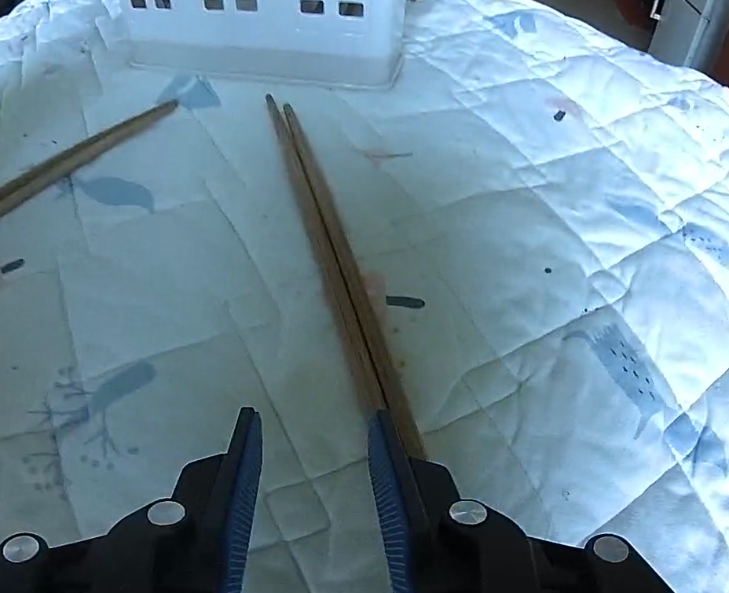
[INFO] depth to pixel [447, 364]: 17cm
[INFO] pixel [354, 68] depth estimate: 27cm
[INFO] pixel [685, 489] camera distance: 14cm
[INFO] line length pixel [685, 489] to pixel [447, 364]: 11cm
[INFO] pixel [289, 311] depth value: 18cm
